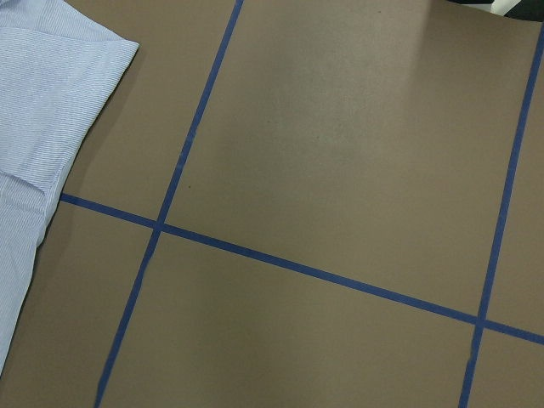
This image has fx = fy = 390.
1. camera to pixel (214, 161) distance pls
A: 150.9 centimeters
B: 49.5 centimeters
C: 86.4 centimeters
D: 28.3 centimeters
B: 49.5 centimeters
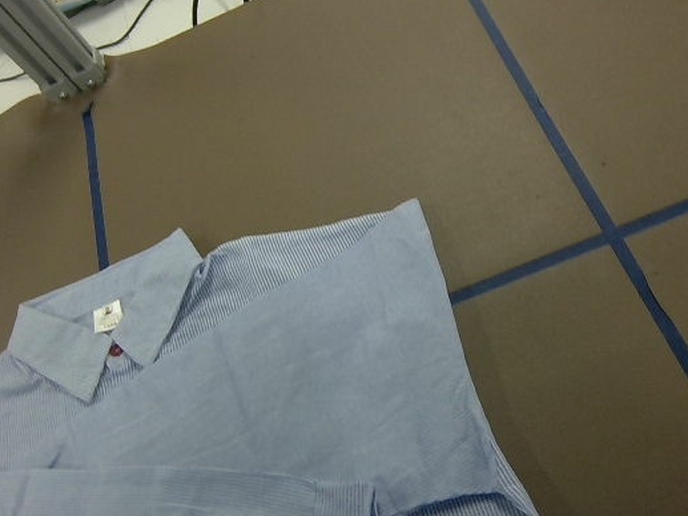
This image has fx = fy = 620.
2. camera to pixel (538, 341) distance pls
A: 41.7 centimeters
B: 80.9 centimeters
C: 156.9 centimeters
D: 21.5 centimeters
A: 41.7 centimeters
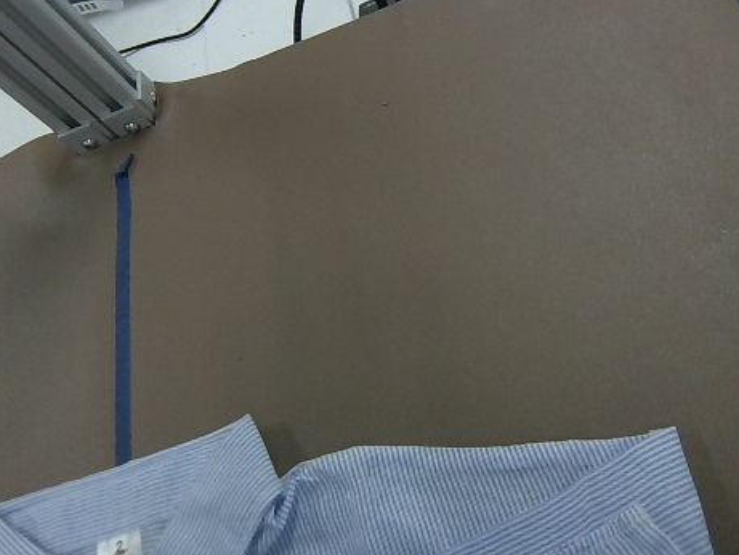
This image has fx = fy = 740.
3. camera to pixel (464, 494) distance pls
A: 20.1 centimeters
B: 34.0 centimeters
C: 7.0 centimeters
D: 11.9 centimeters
B: 34.0 centimeters
